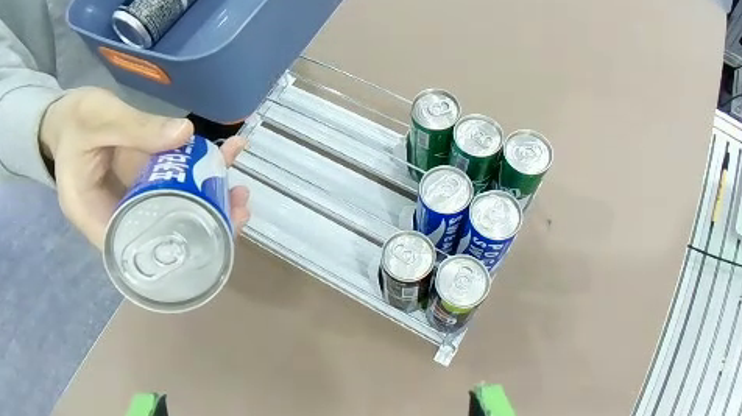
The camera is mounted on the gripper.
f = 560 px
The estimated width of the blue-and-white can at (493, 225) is 0.049 m.
